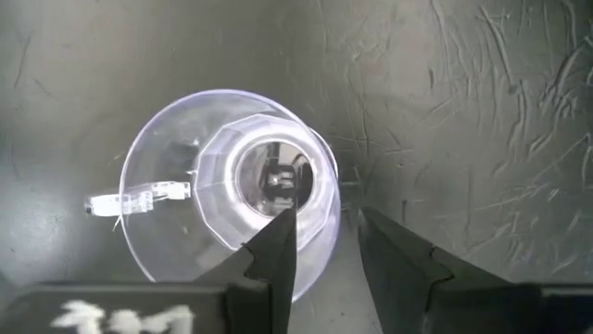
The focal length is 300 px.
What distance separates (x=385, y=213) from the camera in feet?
0.561

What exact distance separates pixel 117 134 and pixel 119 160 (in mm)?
17

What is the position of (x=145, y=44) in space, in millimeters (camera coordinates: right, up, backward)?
(-96, 77, -187)

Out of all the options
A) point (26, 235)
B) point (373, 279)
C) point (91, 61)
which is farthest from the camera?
point (26, 235)

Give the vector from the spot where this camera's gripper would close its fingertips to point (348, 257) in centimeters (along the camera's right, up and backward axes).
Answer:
(1.9, -3.4, -6.8)

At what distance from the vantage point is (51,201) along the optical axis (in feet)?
0.692

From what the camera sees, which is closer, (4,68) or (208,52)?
(208,52)

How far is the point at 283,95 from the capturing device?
17.5cm

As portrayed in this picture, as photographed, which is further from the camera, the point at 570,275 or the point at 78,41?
the point at 78,41

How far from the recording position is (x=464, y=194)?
0.162 metres

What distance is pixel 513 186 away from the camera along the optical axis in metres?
0.158

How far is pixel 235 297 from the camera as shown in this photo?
37mm

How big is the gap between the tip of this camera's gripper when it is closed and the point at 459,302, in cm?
6.2

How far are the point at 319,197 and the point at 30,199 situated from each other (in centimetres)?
21.1

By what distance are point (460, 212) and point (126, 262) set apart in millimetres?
215

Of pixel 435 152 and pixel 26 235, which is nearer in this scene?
pixel 435 152

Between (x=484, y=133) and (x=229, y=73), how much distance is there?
14.6cm

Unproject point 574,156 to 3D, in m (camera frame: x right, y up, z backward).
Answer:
(0.141, 0.006, -0.151)

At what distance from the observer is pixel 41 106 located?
0.671ft

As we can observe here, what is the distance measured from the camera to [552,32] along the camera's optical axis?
0.486 ft

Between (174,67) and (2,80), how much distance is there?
0.434 feet

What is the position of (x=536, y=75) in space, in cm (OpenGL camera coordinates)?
(12.1, 4.7, -15.1)

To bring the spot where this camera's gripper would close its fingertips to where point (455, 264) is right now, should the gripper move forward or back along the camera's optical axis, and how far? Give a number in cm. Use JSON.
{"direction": "back", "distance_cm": 4.5}

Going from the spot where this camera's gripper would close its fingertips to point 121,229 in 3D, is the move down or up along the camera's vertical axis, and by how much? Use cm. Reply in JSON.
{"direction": "down", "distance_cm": 2.4}

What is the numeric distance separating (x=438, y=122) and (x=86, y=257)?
0.811 ft

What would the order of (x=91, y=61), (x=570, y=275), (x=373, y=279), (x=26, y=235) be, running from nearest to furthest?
(x=373, y=279) → (x=570, y=275) → (x=91, y=61) → (x=26, y=235)

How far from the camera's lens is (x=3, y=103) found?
0.688 feet
